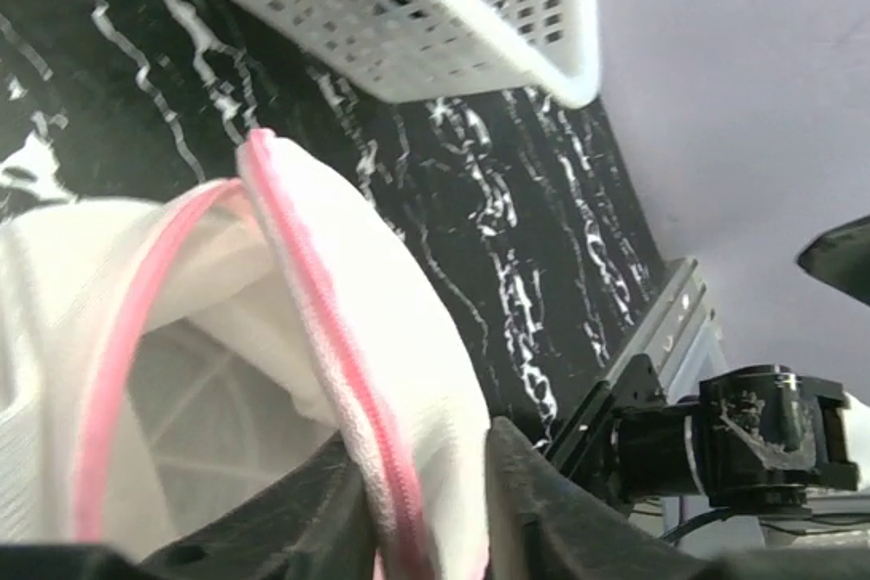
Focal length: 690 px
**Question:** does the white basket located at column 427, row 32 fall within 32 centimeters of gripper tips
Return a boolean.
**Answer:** True

